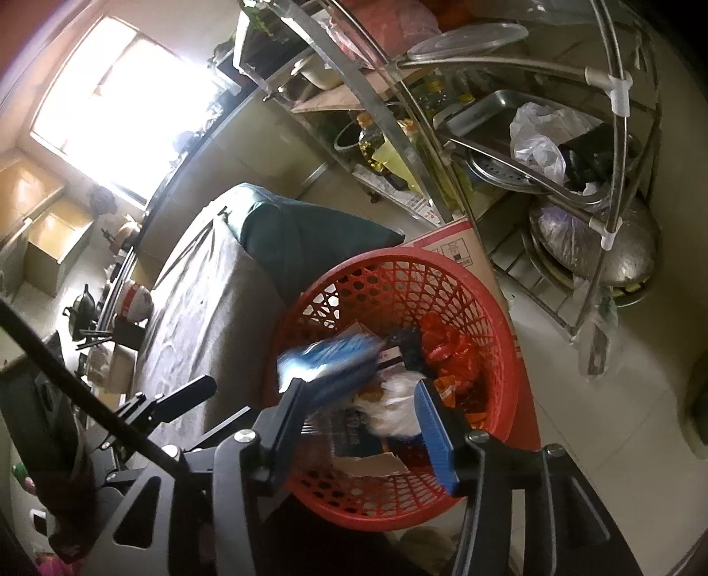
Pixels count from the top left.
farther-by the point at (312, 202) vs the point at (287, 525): 126.4 centimeters
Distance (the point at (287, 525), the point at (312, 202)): 155.5 centimeters
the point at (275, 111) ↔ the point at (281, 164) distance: 34.0 centimeters
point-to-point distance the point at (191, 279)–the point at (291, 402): 44.4 centimeters
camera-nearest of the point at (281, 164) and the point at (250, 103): the point at (250, 103)
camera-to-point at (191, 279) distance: 43.1 centimeters
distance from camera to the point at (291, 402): 10.0 centimeters
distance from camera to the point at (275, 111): 118.0 centimeters
